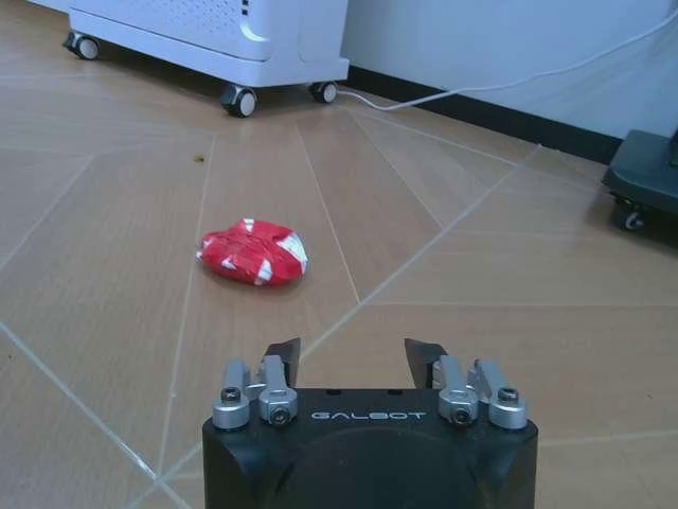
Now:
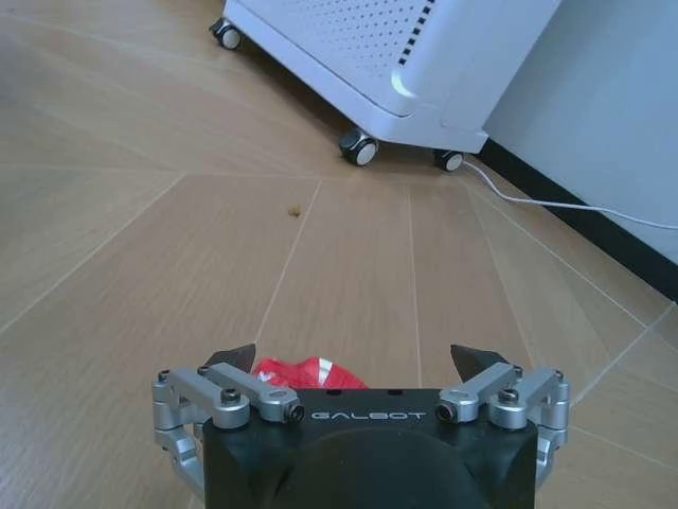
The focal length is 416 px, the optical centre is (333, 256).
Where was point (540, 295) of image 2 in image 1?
[425, 165]
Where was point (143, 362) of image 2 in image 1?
[114, 269]
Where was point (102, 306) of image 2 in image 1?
[65, 249]
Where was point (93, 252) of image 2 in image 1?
[41, 221]
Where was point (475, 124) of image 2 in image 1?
[332, 52]
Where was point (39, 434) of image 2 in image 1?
[56, 319]
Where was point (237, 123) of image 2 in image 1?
[124, 112]
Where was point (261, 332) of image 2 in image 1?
[199, 234]
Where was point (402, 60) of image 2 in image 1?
[244, 11]
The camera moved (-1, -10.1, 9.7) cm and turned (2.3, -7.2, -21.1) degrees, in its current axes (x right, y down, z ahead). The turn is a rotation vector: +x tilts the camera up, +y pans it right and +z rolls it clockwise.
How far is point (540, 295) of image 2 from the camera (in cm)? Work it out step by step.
In image 1: (425, 165)
Lens distortion: small
Without the rotation = (425, 165) rotated by (-2.3, 7.2, 21.1) degrees = (505, 229)
Parallax in y = 229 - 295 = -66 px
Pixels from centre = 229 - 256 = -27 px
Depth = (focal length * move down - pixels from centre * move ahead) / parallax = (416 * (-10.1) - (-27) * 9.7) / (-66) = (-4201.6 - (-261.9)) / (-66) = -3939.7 / (-66) = 59.7 cm
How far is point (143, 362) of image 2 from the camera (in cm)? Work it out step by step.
In image 1: (114, 269)
Lens distortion: small
Without the rotation = (114, 269) rotated by (-2.3, 7.2, 21.1) degrees = (183, 218)
Parallax in y = 218 - 362 = -144 px
Pixels from centre = 218 - 256 = -38 px
Depth = (focal length * move down - pixels from centre * move ahead) / parallax = (416 * (-10.1) - (-38) * 9.7) / (-144) = (-4201.6 - (-368.6)) / (-144) = -3833 / (-144) = 26.6 cm
